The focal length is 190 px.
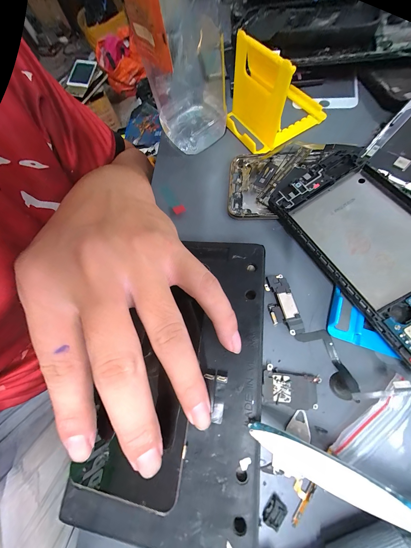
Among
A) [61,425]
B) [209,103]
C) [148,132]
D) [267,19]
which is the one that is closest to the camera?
[61,425]

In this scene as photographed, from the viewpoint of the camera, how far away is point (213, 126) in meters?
0.206

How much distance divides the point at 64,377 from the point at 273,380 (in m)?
0.119

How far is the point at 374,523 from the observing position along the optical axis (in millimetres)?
99

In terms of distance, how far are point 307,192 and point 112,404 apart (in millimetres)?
186

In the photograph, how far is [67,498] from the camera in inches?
4.37

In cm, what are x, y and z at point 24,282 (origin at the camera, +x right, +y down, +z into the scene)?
(-8.3, 0.4, 8.9)

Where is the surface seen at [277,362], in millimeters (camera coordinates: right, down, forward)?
(50, 61, 134)

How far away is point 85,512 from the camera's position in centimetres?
10.9

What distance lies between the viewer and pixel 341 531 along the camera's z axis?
0.102 meters

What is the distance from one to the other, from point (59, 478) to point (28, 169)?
1.423 ft

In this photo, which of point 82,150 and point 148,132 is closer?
point 82,150

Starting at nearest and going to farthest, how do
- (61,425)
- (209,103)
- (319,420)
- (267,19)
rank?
(61,425) → (319,420) → (209,103) → (267,19)

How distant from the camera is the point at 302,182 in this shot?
157 millimetres

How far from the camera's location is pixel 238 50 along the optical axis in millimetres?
179

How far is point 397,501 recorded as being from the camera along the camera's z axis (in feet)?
0.299

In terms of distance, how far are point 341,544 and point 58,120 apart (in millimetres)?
392

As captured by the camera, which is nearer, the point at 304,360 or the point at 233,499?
the point at 233,499

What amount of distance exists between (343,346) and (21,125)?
32.5 centimetres

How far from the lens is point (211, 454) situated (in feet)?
0.362

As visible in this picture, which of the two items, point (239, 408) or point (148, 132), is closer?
point (239, 408)

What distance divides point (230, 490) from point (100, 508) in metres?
0.074

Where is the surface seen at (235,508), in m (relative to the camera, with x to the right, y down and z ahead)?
(0.016, 0.122, 0.101)
